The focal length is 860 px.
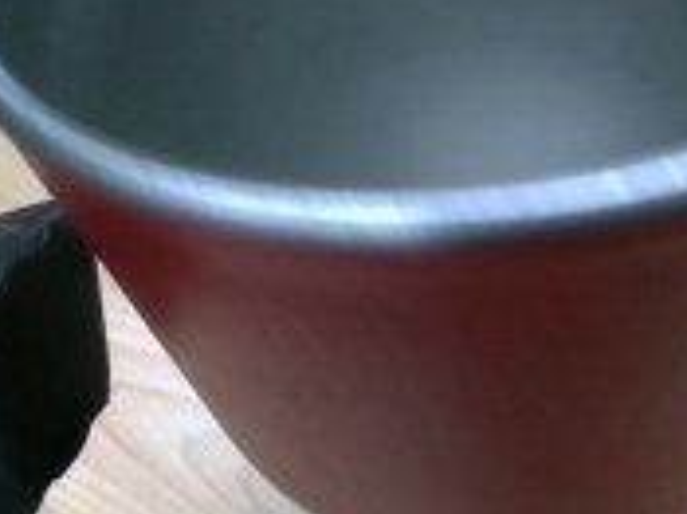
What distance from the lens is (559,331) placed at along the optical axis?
0.06m

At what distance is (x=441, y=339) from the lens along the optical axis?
0.06 metres

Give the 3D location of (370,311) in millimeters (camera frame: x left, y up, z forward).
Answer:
(-2, -3, 53)

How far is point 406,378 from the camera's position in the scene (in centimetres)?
6.8

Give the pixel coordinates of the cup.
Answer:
[488,174]

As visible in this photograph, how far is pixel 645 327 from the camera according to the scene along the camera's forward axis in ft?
0.20

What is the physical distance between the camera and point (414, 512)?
3.16 inches

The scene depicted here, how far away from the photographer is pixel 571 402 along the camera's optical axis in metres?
0.07

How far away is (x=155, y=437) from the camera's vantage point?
0.619ft

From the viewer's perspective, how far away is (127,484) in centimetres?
18.4
